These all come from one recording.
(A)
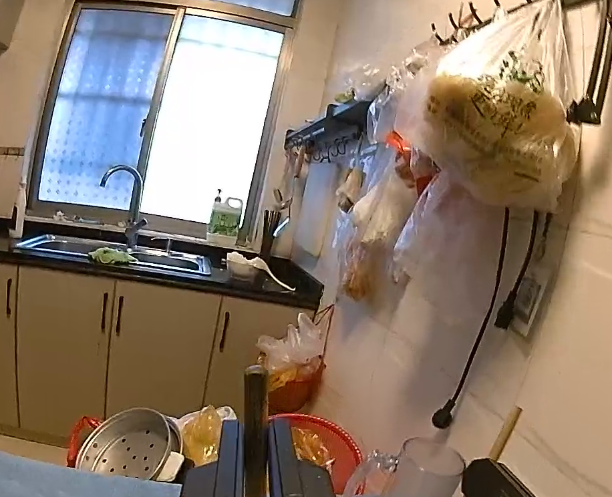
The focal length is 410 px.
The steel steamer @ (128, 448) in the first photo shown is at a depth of 71.4 cm.
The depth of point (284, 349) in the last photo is 119.2 cm.
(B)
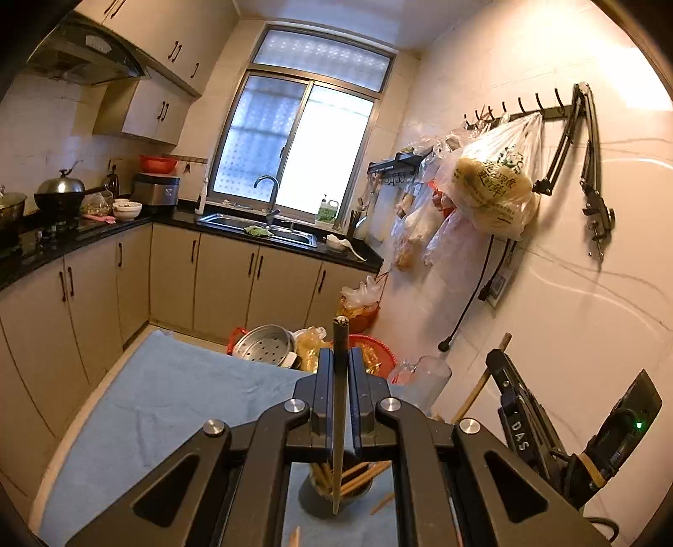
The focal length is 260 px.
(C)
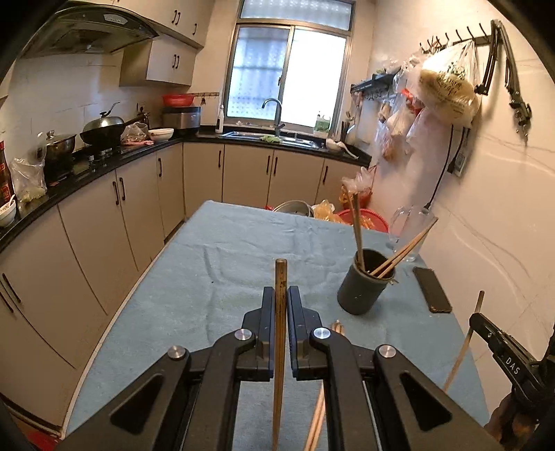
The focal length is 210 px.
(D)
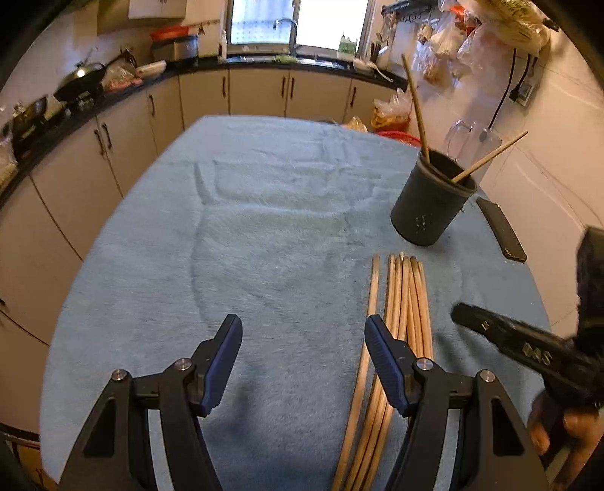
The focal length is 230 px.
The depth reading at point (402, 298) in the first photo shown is 90.2 cm.
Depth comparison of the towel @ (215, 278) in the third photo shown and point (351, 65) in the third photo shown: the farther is point (351, 65) in the third photo shown.
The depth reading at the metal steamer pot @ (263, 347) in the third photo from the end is 90.9 cm.
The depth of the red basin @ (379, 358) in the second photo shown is 96.9 cm.
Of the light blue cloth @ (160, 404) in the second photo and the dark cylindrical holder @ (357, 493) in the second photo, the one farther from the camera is the light blue cloth.
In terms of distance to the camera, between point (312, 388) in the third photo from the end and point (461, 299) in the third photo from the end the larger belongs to point (461, 299) in the third photo from the end.
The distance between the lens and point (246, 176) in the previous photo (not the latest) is 151.9 cm.
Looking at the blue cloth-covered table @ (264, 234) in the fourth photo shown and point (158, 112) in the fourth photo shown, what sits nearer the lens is the blue cloth-covered table @ (264, 234) in the fourth photo shown.
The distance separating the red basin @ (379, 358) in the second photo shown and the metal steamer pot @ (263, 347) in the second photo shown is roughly 44.1 cm.
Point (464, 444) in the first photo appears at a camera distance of 58.3 cm.
